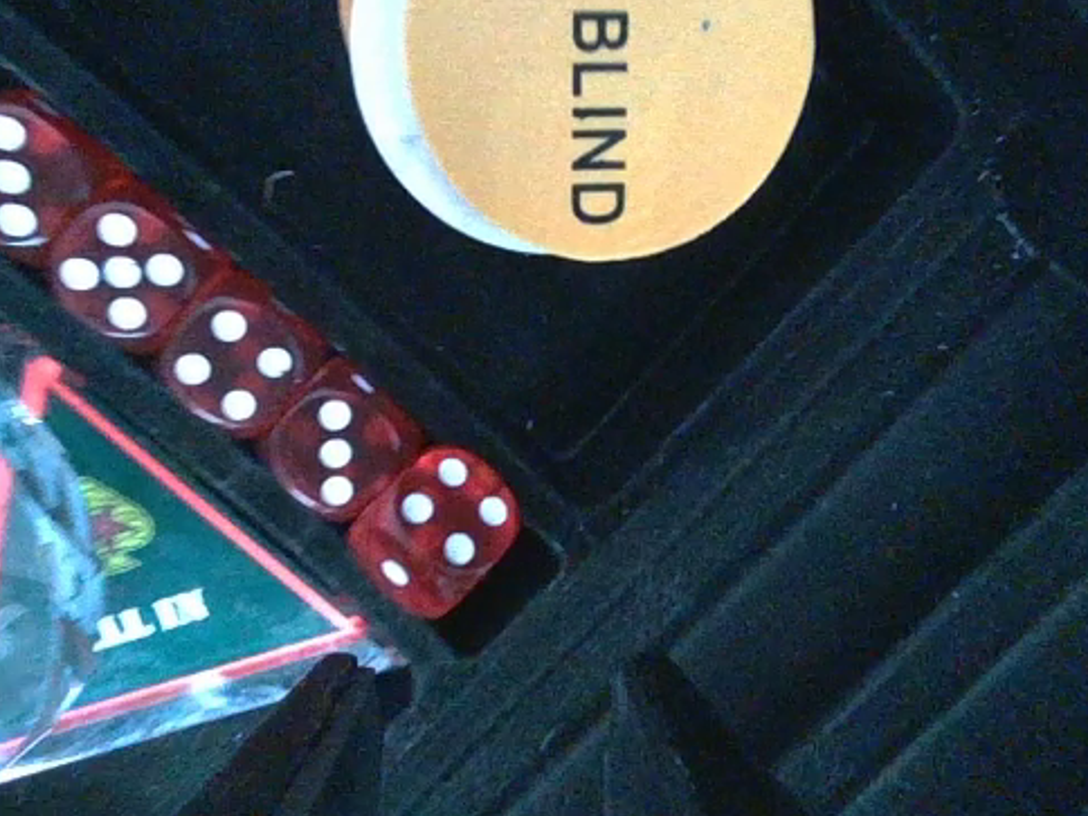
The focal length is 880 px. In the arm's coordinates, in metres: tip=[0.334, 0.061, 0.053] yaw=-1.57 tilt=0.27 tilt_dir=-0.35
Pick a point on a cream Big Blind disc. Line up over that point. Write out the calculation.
Cream Big Blind disc: pixel (581, 25)
Going straight down, the gripper lands at: (479, 611)
Error right in the image ≈ 0.010 m
Error up in the image ≈ 0.072 m
Image right, in the arm's axes = (cos(yaw), sin(yaw)) = (cos(-1.57), sin(-1.57)) = (0.001, -1.000)
Image up, in the arm's axes = (-sin(yaw), cos(yaw)) = (1.000, 0.001)
Move = error right × image right + error up × image up = 0.010 × (0.001, -1.000) + 0.072 × (1.000, 0.001) = (0.072, -0.010) m
Target = tip + move = (0.334, 0.061) + (0.072, -0.010) = (0.406, 0.051) m
Distance to move = √(0.072² + (-0.010)²) = 0.073 m
Already lined up (within 0.02 m)? 0.073 ≥ 0.02, so no
